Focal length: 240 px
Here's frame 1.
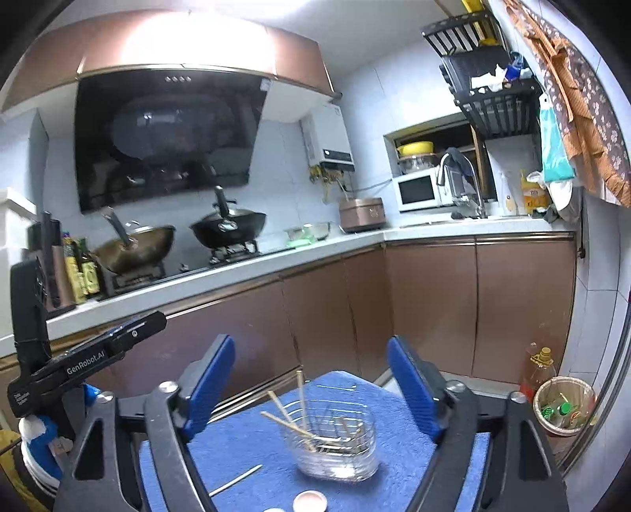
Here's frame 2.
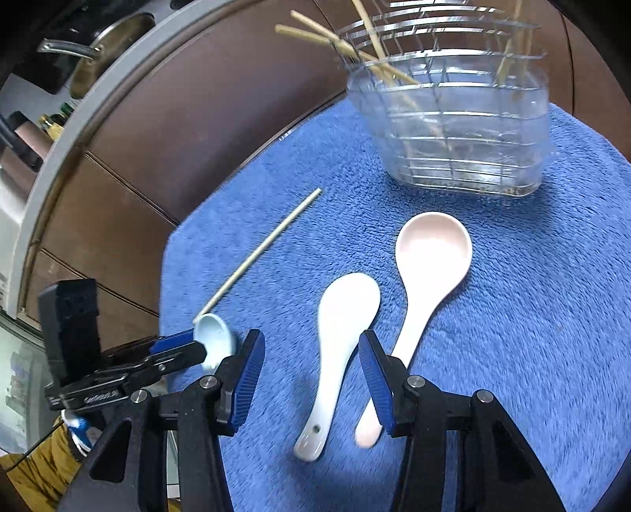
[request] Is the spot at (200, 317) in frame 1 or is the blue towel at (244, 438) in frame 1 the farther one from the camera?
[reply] The spot at (200, 317) in frame 1.
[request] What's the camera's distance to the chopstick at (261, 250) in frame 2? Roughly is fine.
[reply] 23 cm.
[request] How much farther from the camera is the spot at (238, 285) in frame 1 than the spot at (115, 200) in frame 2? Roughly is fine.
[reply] 30 cm.
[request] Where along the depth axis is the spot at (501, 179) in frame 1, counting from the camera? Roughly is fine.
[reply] 98 cm.
